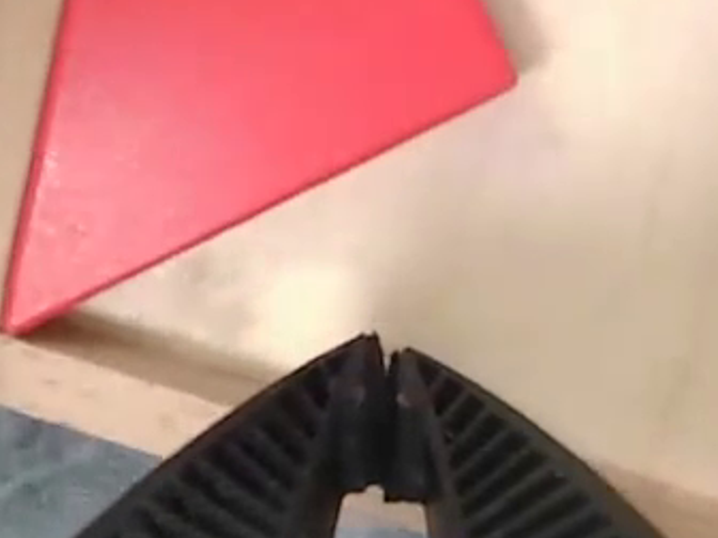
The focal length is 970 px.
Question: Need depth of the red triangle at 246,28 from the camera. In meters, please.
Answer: 0.136 meters.

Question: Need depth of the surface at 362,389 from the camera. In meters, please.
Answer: 0.119 meters.

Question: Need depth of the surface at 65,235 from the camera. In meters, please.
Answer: 0.150 meters.

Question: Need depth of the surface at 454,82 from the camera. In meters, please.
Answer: 0.132 meters.

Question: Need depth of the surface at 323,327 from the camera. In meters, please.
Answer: 0.152 meters.

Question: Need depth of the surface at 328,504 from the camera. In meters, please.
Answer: 0.114 meters.

